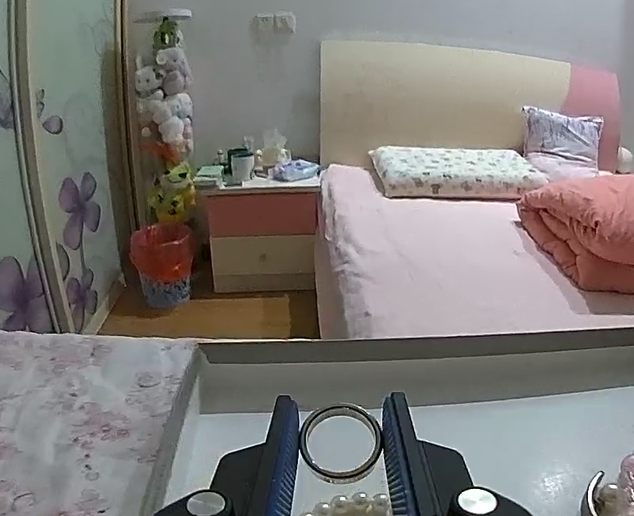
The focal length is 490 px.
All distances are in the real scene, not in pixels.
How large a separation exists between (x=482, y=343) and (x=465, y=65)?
2027mm

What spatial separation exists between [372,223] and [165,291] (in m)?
0.91

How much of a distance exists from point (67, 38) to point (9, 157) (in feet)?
1.78

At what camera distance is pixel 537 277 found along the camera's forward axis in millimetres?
1178

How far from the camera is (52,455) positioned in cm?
23.5

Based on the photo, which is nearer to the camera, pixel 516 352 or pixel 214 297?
pixel 516 352

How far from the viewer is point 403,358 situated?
0.29 meters

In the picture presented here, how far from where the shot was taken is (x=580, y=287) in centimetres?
112.3

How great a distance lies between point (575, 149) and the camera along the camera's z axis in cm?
200.0

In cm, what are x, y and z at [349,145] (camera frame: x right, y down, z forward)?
(13.8, -49.2, 211.4)

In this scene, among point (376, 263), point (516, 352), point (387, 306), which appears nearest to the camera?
point (516, 352)

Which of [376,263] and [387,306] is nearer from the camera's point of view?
[387,306]

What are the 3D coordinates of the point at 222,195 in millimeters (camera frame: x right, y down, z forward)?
(-375, -246, 1908)

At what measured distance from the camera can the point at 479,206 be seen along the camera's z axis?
1.69 metres

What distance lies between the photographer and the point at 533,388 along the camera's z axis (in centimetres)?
28.8

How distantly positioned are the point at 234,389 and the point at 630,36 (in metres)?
2.71

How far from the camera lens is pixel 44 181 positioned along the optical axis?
4.480ft
